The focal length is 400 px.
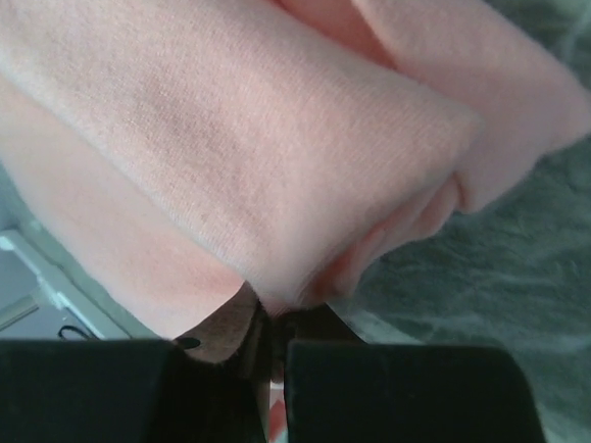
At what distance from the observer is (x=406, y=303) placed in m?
0.123

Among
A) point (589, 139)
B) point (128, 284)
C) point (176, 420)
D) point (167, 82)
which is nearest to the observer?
point (176, 420)

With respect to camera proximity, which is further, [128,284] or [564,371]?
[128,284]

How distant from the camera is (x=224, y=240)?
0.325ft

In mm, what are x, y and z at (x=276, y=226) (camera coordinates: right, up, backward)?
(-4, -1, -93)

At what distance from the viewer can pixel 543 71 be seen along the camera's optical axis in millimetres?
66

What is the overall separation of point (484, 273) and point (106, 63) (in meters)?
0.106

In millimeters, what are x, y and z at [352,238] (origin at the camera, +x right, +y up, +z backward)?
(12, -4, -87)

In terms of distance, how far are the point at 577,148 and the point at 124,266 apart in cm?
18.3

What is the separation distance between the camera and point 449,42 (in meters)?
0.071

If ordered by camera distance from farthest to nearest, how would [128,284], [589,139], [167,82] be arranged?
[128,284], [167,82], [589,139]

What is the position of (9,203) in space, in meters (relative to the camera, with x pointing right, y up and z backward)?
(-0.404, 0.025, -0.563)

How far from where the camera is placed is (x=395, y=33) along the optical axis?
7.4 centimetres

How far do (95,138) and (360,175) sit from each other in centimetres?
7.2

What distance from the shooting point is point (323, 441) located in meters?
0.029

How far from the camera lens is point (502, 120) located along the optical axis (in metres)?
0.072

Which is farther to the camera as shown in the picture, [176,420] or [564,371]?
[564,371]

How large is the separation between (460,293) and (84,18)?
117mm

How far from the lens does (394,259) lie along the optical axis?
117 mm

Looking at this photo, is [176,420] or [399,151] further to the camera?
[399,151]

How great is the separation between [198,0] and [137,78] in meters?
0.024

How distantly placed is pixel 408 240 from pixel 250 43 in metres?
0.058

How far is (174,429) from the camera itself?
0.037m
